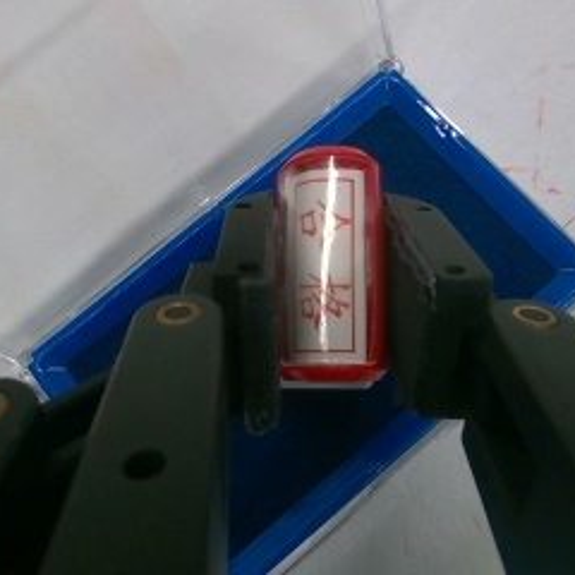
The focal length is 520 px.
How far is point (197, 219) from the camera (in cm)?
14.4
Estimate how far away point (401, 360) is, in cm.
9.6
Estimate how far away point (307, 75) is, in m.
0.169
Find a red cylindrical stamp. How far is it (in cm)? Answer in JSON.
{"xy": [331, 339], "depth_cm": 10.2}
